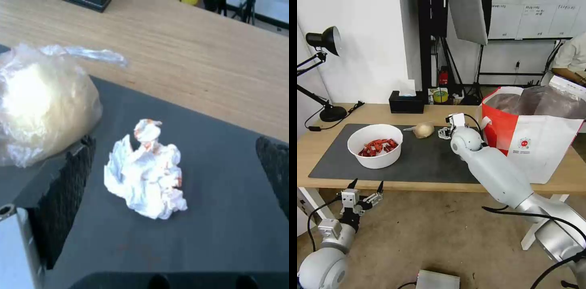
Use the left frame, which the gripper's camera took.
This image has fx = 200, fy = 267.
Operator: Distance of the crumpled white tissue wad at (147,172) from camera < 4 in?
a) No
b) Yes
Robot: a
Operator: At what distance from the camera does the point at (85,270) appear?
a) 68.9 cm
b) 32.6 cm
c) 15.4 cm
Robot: c
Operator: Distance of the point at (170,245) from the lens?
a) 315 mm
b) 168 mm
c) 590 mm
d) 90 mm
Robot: b
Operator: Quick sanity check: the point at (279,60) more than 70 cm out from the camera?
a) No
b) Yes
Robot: a
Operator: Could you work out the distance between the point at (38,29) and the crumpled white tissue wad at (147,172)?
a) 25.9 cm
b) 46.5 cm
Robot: a
